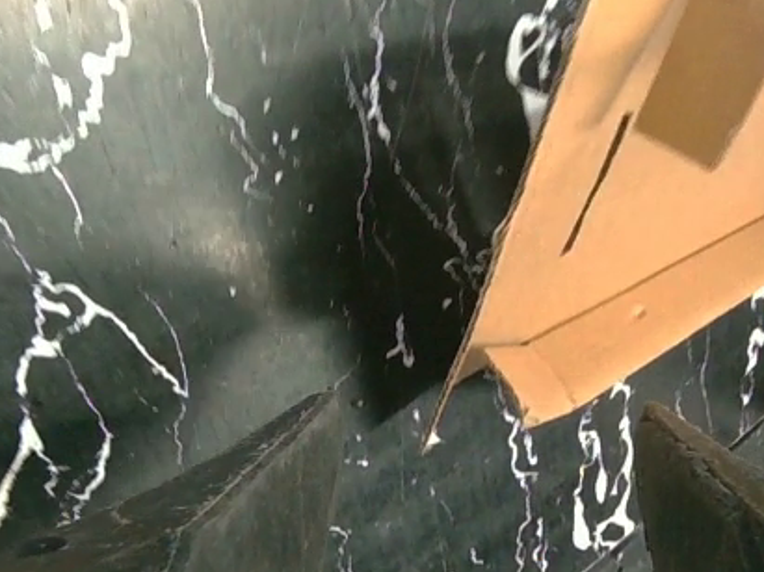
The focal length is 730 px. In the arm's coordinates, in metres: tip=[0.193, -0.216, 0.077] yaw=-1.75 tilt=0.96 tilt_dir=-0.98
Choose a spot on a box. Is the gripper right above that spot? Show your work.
Box: pixel (742, 93)
Where the gripper would land: (314, 348)
Gap right in the image: about 0.056 m
Gap up in the image: about 0.064 m
Image right, in the arm's axes = (cos(yaw), sin(yaw)) = (cos(-1.75), sin(-1.75)) = (-0.178, -0.984)
Image up, in the arm's axes = (-sin(yaw), cos(yaw)) = (0.984, -0.178)
Move = gap right * image right + gap up * image up = 0.056 * (-0.178, -0.984) + 0.064 * (0.984, -0.178) = (0.053, -0.066) m
Target = tip + move = (0.193, -0.216) + (0.053, -0.066) = (0.246, -0.282) m
Length of the move = sqrt(0.053^2 + (-0.066)^2) = 0.085 m
Lined up (within 0.02 m)? 0.085 >= 0.02, so no
